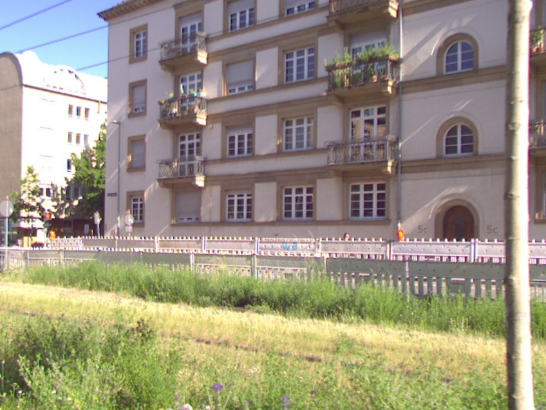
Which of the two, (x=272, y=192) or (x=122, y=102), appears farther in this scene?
(x=122, y=102)

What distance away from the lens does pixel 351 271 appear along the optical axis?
15.2 m

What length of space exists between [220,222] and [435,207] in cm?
1140

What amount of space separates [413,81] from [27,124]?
44739mm

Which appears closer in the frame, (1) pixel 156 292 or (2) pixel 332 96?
(1) pixel 156 292

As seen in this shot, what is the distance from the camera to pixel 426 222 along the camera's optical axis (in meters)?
26.0

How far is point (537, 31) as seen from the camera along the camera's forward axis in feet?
8.40

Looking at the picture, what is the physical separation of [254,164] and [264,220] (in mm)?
2737

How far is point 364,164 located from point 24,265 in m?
14.1

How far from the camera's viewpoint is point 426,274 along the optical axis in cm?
1399

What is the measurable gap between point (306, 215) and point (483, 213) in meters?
8.14

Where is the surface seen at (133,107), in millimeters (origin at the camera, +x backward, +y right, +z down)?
(-37704, -8320, -5583)

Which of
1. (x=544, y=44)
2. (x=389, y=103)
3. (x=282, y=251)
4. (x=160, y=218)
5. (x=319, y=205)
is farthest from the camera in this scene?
(x=160, y=218)

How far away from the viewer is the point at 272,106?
3093cm

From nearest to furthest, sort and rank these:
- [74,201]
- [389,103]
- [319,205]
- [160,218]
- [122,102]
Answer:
[389,103]
[319,205]
[160,218]
[122,102]
[74,201]

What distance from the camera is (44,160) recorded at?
6181 centimetres

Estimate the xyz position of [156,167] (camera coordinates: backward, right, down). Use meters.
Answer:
(-35.89, -6.61, -2.04)

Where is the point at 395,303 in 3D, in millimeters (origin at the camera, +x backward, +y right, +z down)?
(-12256, 2275, 1811)

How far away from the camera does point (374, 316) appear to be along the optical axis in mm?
12052

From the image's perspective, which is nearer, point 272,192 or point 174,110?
point 272,192

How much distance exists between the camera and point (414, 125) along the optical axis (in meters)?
26.5

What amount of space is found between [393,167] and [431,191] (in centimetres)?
178

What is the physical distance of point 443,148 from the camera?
2584cm
